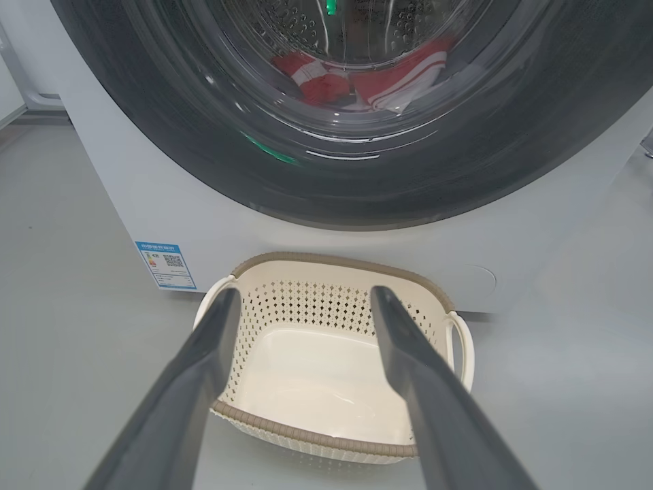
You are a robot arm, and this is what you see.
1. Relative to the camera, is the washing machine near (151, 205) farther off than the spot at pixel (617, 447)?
No
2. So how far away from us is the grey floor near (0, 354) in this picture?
In this image, the depth of the grey floor near (0, 354) is roughly 37.0 cm.
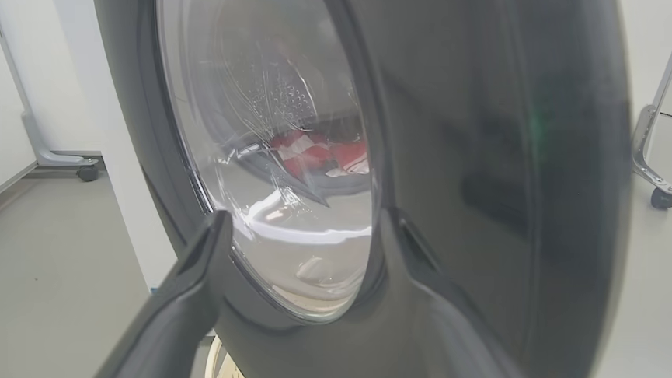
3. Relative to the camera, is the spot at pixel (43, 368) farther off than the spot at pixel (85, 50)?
Yes
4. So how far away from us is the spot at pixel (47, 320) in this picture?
In this image, the depth of the spot at pixel (47, 320) is roughly 55.3 cm.
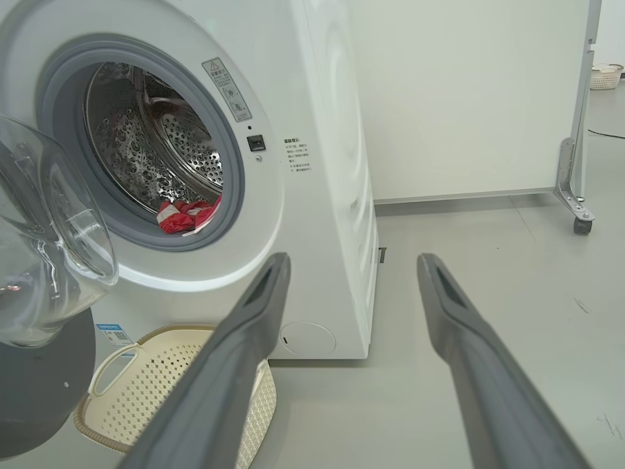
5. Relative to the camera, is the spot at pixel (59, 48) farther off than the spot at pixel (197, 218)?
No
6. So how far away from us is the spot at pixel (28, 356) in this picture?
In this image, the depth of the spot at pixel (28, 356) is roughly 32.8 cm.
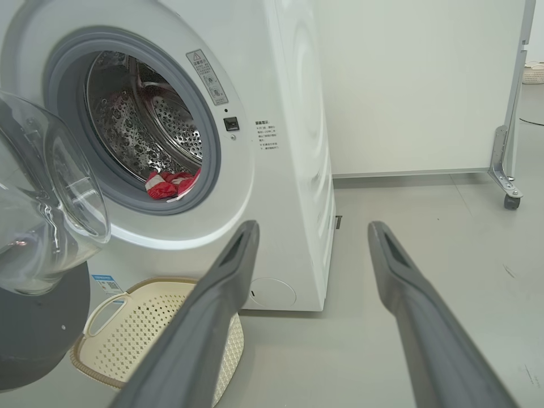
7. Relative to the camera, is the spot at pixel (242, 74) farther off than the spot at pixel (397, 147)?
No
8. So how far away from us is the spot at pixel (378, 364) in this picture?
In this image, the depth of the spot at pixel (378, 364) is roughly 48.0 cm.
